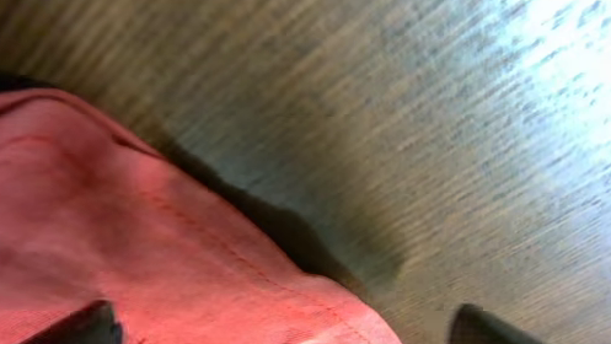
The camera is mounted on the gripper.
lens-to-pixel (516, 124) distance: 8 centimetres
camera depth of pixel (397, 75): 7 centimetres
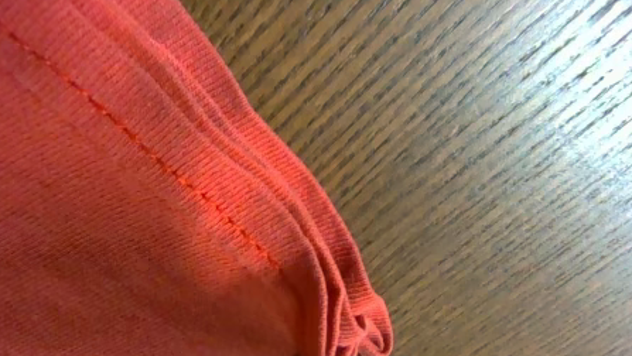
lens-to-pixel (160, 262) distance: 8 centimetres
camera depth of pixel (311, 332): 9 centimetres
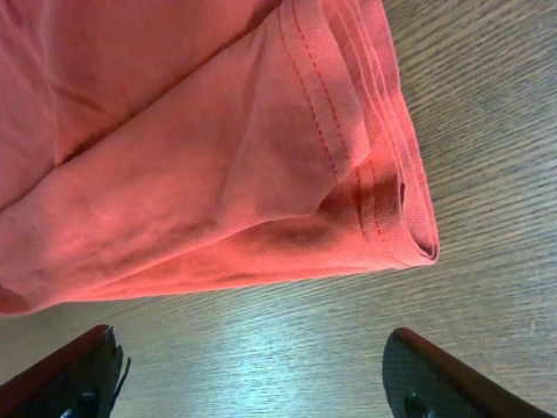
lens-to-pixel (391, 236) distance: 13 centimetres
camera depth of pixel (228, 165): 16 centimetres
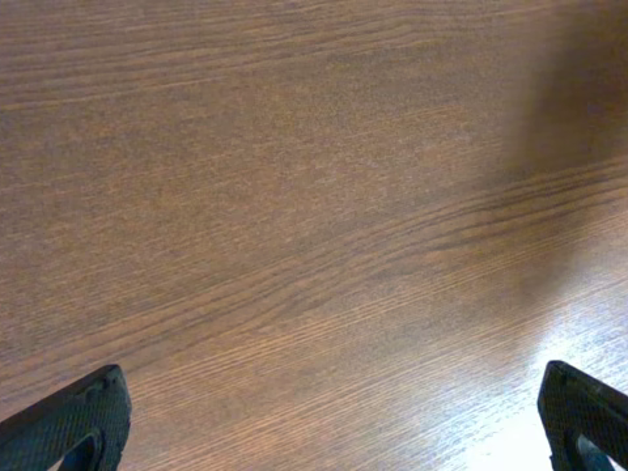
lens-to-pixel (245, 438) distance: 27 centimetres
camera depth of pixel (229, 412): 27 centimetres
